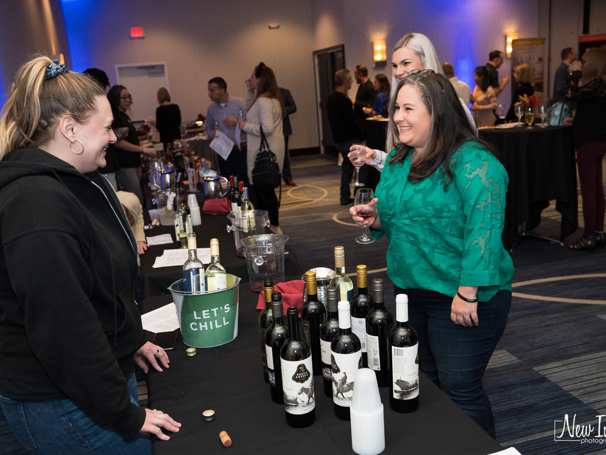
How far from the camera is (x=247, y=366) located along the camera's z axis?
1.51m

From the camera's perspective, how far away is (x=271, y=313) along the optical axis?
131 cm

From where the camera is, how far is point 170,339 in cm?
170

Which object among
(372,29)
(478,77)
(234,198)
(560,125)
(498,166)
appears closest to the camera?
(498,166)

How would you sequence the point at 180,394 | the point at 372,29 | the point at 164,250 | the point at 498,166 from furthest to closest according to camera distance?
the point at 372,29 > the point at 164,250 > the point at 498,166 > the point at 180,394

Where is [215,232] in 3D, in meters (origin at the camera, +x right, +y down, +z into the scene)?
(-0.50, 0.03, 3.09)

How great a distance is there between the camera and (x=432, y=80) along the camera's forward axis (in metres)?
1.70

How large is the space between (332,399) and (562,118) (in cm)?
441

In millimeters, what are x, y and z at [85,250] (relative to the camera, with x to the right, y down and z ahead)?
(-457, 48, 1138)

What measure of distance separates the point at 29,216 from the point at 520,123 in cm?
512

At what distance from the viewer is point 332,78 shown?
38.2 ft

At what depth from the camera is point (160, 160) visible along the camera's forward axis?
4.67 meters

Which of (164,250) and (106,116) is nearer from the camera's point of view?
(106,116)

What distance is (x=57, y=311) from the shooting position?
1052mm

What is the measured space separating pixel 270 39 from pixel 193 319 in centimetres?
1168

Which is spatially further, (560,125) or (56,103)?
(560,125)

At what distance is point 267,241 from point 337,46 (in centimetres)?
961

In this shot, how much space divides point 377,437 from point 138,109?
479 inches

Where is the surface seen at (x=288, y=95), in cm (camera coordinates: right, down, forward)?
(-21, -197, 808)

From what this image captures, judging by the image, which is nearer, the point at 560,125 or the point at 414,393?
the point at 414,393

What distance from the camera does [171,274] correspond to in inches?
95.8

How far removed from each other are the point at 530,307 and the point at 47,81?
11.1 feet

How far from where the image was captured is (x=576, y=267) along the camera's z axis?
438cm
